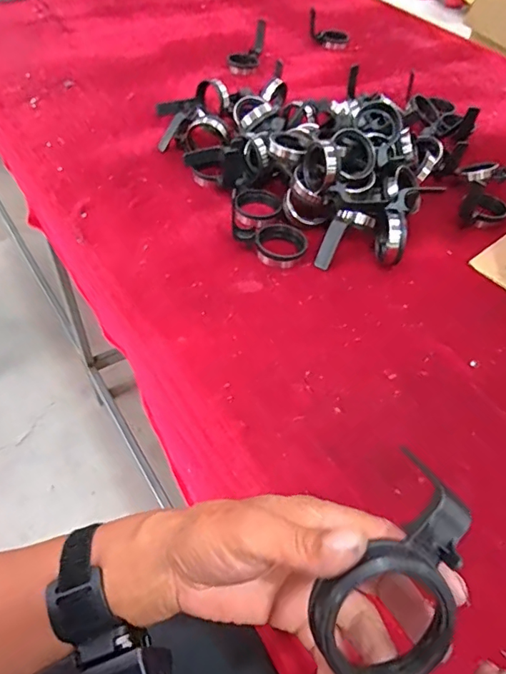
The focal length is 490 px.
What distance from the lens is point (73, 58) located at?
3.316 ft

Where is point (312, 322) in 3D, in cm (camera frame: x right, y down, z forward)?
(7.3, -1.8, 59.7)

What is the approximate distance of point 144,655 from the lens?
0.282m

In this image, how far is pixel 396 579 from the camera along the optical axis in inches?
11.13

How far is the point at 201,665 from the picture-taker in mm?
430

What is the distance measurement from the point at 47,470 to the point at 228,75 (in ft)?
3.224

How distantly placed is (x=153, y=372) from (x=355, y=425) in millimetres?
228

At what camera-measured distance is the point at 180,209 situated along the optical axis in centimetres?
72.9

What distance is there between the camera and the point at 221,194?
75.3cm

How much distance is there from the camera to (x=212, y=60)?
111.0 cm

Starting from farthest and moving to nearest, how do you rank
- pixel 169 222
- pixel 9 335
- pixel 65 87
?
pixel 9 335 → pixel 65 87 → pixel 169 222

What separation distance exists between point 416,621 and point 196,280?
1.481 ft

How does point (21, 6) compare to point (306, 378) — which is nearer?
point (306, 378)

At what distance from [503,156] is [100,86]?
0.787 m

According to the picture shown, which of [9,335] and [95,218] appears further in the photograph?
[9,335]

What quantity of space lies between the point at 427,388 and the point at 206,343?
25.3 centimetres

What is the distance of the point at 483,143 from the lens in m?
0.941

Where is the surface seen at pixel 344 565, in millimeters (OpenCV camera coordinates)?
(43, 107, 228)

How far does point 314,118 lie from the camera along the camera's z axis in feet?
2.642

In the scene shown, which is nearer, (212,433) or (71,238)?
(212,433)

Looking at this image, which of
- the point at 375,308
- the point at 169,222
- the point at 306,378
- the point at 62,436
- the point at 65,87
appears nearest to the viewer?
the point at 306,378

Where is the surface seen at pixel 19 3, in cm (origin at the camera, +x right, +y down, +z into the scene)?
(-58.3, -83.3, 121.8)

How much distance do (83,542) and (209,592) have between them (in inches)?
3.33
